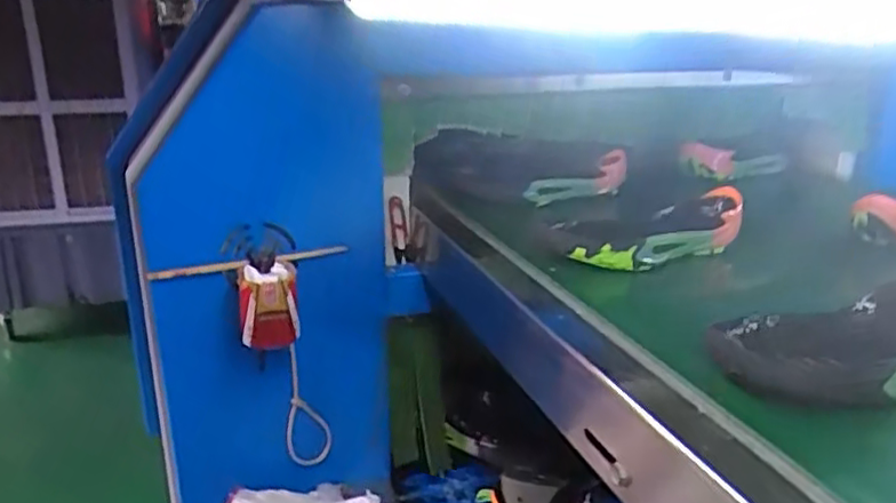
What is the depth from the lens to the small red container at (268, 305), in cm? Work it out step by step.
Edges: (278, 259), (278, 349)
Physical size across the view ≈ 10.5 cm
Apparent size = 349 − 259 = 90 px
Focal length ≈ 730 px
Depth = focal length × physical size ÷ apparent size = 730 × 10.5 ÷ 90 = 85.2 cm
